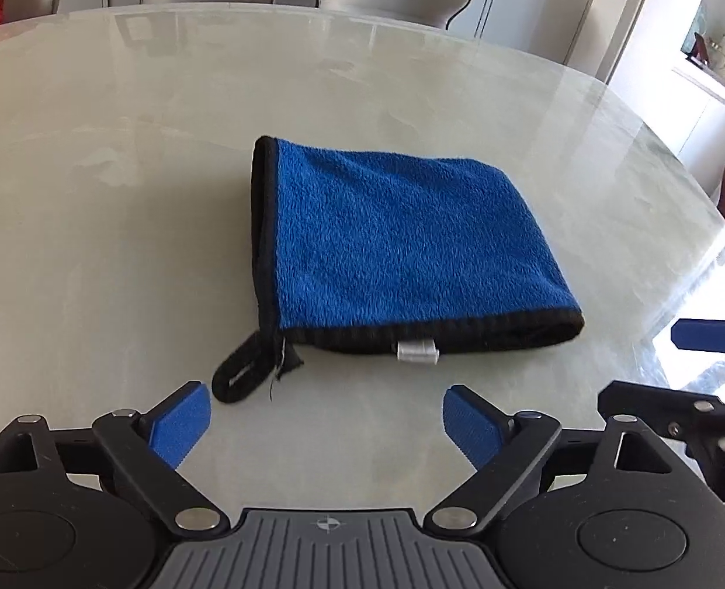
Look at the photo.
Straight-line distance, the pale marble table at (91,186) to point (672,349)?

44.1 cm

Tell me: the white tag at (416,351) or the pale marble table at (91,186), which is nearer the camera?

the white tag

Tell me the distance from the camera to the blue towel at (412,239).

24.9 cm

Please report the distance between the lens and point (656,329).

28.3 cm

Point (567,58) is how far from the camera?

136.3 cm

